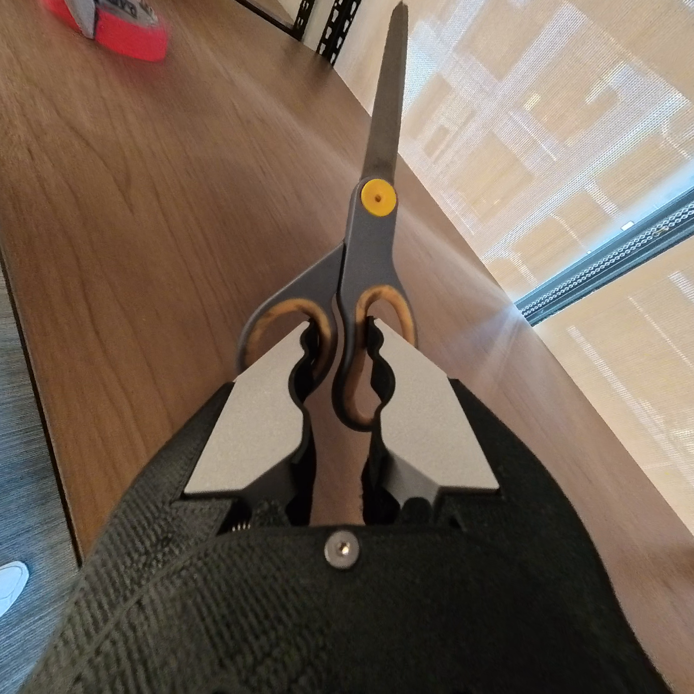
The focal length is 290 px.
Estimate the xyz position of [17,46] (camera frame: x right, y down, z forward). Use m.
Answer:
(-0.237, -0.217, 0.210)

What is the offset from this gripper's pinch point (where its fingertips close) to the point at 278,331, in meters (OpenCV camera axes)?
(-0.046, 0.002, 0.052)

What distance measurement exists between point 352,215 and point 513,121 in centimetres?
54.5

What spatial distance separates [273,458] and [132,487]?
31mm

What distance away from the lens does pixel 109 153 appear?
0.675ft

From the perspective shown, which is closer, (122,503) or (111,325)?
(122,503)

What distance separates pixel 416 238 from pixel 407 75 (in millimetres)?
408

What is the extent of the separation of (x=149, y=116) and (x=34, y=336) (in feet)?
0.746

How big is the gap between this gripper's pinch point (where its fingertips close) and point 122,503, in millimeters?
113

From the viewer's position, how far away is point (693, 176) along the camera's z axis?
14.47 inches

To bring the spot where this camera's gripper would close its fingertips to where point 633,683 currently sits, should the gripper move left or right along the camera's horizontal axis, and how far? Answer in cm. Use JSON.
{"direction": "right", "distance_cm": 4.1}

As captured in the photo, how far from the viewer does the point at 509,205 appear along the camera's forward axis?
0.511 metres

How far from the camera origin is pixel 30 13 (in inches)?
9.20

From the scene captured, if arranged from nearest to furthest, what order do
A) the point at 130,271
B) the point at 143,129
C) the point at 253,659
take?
the point at 253,659 < the point at 130,271 < the point at 143,129

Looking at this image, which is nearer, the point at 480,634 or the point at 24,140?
the point at 480,634

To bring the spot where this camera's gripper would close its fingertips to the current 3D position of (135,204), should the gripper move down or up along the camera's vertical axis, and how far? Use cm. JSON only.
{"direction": "up", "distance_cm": 8.3}

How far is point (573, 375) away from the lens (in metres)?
0.494

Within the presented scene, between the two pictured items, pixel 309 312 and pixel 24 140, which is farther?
pixel 24 140

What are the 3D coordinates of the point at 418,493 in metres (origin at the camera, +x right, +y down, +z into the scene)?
(0.016, 0.033, 0.066)

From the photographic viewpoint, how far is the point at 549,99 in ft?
1.463

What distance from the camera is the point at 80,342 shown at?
5.47 inches

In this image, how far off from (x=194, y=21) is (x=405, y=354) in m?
0.582

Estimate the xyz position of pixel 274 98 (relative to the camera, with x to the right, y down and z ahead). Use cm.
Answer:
(-10.4, -35.5, 41.5)

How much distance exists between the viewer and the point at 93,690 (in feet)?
0.121

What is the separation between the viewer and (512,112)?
481 mm

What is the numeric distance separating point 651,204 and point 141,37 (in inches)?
24.73

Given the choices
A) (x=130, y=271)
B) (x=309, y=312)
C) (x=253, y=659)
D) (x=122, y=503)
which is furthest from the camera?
(x=130, y=271)
